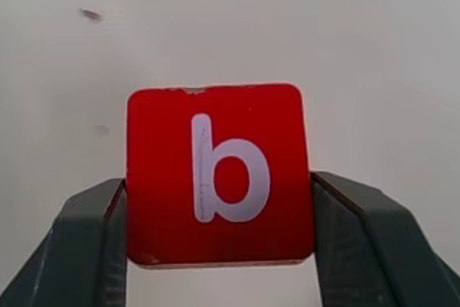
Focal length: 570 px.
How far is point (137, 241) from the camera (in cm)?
9.6
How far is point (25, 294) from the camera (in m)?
0.068
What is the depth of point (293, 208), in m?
0.096
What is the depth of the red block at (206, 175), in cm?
9.8
